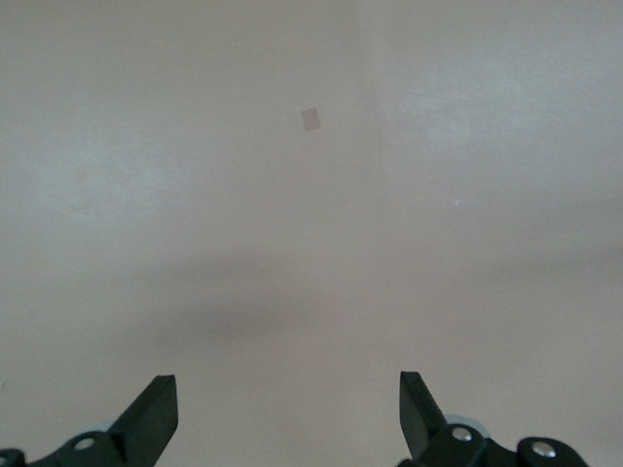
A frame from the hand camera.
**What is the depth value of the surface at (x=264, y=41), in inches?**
Maybe 21 in.

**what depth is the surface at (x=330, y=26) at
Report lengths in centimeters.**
The camera is 52 cm from the surface at (x=330, y=26).

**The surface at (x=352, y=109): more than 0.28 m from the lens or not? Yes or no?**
yes

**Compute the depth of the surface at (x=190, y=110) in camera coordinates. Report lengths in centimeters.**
About 55 cm.

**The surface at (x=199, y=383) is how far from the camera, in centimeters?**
62 cm.

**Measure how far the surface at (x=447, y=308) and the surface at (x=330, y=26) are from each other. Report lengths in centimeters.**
Roughly 45 cm.

